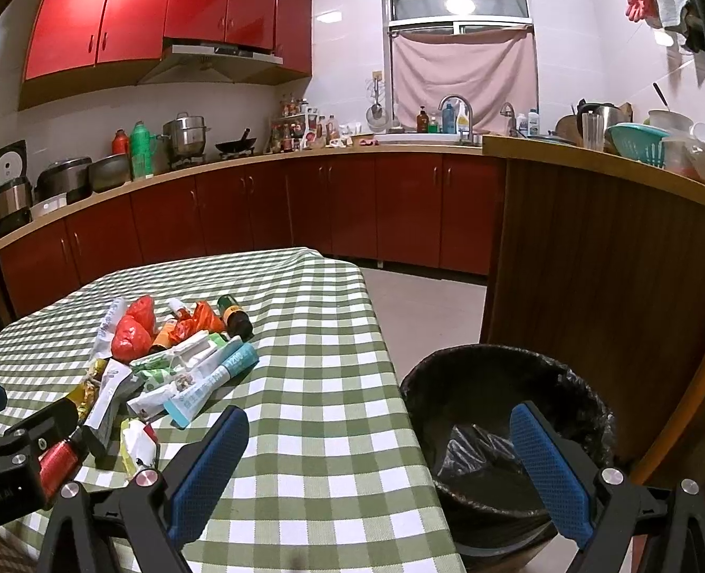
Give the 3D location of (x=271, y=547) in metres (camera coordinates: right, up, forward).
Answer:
(-0.043, -0.125, 0.117)

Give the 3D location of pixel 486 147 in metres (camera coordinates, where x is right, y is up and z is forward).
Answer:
(0.230, 0.252, 0.502)

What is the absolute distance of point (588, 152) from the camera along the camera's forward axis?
40.6cm

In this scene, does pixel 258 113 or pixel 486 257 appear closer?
pixel 486 257

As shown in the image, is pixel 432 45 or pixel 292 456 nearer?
pixel 292 456

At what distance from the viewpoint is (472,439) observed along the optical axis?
0.340 metres

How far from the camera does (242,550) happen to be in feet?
0.377

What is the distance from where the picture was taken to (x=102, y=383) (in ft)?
0.652

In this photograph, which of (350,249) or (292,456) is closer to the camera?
(292,456)

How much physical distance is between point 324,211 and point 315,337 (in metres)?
1.852

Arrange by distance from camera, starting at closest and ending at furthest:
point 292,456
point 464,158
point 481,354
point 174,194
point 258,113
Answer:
1. point 292,456
2. point 481,354
3. point 174,194
4. point 464,158
5. point 258,113

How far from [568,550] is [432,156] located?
174.8 centimetres

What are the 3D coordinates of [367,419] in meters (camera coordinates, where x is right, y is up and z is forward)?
(0.009, -0.085, 0.196)

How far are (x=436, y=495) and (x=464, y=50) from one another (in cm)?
255.1

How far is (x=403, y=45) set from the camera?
6.426 ft

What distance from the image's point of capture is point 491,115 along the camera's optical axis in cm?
186.6

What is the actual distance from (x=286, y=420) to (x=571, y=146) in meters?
0.571

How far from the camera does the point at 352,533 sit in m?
0.124

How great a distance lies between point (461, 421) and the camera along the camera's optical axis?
352mm

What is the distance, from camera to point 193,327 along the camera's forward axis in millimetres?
269

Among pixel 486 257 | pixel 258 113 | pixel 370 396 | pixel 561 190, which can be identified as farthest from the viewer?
pixel 258 113

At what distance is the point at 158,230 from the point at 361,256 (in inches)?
48.51

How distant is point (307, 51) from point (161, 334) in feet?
8.850
